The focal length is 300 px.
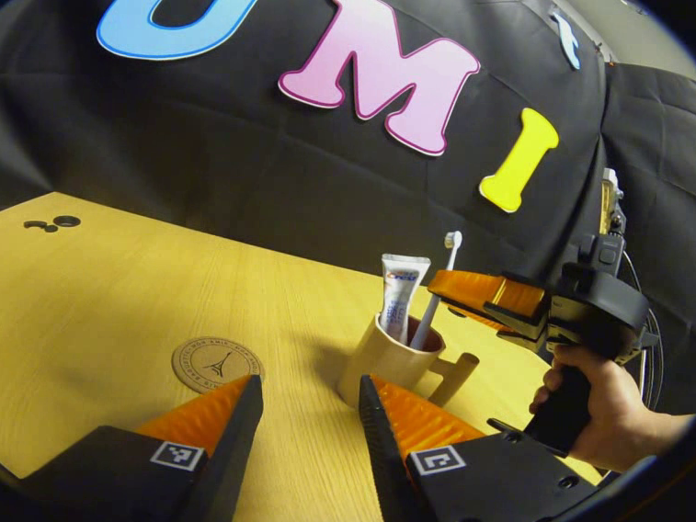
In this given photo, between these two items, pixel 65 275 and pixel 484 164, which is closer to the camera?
pixel 65 275

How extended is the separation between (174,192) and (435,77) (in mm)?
586

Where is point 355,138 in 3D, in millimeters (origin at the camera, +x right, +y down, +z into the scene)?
(18, -263, 515)

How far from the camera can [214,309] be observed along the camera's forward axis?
337 millimetres

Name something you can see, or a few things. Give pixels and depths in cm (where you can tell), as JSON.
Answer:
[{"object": "white toothpaste tube", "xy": [398, 293], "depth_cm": 27.8}, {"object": "round brown coaster", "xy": [218, 363], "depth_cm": 25.2}, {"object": "wooden desktop", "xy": [98, 307], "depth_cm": 23.0}, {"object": "tan cup", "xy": [384, 359], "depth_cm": 25.1}, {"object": "white toothbrush", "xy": [427, 319]}]

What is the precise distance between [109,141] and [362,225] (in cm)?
56.1

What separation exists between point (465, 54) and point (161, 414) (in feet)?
2.66

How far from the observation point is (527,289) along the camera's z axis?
194 millimetres

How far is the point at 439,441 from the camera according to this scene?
86 millimetres

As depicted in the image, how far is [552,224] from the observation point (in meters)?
0.78

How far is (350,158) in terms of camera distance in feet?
1.77

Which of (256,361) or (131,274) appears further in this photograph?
(131,274)

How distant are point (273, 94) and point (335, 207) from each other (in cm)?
28.2

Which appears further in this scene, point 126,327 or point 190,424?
point 126,327

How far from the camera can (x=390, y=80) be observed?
0.46 meters

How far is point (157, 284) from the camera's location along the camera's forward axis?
325mm

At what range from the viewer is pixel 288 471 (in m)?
0.17

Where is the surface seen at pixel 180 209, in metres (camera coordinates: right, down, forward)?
(-0.329, -0.116, 0.509)
